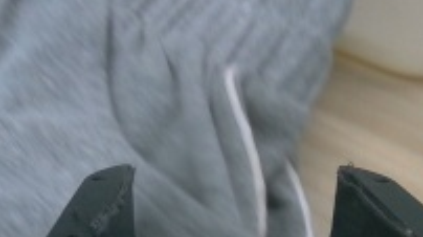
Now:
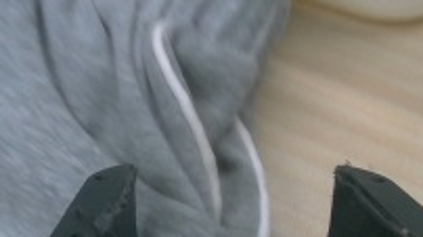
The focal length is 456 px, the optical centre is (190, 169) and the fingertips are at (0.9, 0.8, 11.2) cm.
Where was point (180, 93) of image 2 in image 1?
[242, 124]
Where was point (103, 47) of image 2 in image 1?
[168, 85]
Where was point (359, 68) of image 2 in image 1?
[389, 119]
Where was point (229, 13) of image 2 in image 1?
[289, 68]
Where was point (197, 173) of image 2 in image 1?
[248, 195]
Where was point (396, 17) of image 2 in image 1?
out of view
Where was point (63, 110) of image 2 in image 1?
[120, 135]
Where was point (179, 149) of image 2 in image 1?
[233, 173]
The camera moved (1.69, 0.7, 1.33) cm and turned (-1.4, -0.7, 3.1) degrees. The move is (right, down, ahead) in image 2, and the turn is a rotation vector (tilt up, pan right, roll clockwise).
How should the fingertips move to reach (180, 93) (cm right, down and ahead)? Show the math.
Same point in image 1: (242, 124)
Lens distortion: small
With the camera's turn undone = (242, 124) rotated by (1.4, 0.7, -3.1) degrees = (245, 110)
Parallax in x = 245 - 180 = 65 px
Pixels from centre = 245 - 190 = 55 px
Depth = (focal length * move right - pixels from centre * move ahead) / parallax = (456 * 1.69 - 55 * 1.33) / 65 = (770.64 - 73.15) / 65 = 697.49 / 65 = 10.7 cm
Right of the camera = (x - centre x) * depth / focal length = (180 - 190) * 10.7 / 456 = -0.2 cm
Down from the camera = (y - centre y) * depth / focal length = (93 - 169) * 10.7 / 456 = -1.8 cm
Offset = (right, down, depth) - fingertips = (-0.2, -1.8, 10.7) - (0.9, 0.8, 11.2) = (-1.1, -2.6, -0.5) cm
Between the fingers? no
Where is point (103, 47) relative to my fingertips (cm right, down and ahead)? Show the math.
Same point in image 1: (168, 85)
Lens distortion: small
With the camera's turn undone = (168, 85) rotated by (1.4, 0.7, -3.1) degrees = (169, 75)
Parallax in x = 169 - 103 = 66 px
Pixels from centre = 169 - 190 = -21 px
Depth = (focal length * move right - pixels from centre * move ahead) / parallax = (456 * 1.69 - (-21) * 1.33) / 66 = (770.64 - (-27.93)) / 66 = 798.57 / 66 = 12.1 cm
Right of the camera = (x - centre x) * depth / focal length = (103 - 190) * 12.1 / 456 = -2.3 cm
Down from the camera = (y - centre y) * depth / focal length = (47 - 169) * 12.1 / 456 = -3.2 cm
Offset = (right, down, depth) - fingertips = (-2.3, -3.2, 12.1) - (0.9, 0.8, 11.2) = (-3.2, -4.0, 0.9) cm
Between the fingers? no
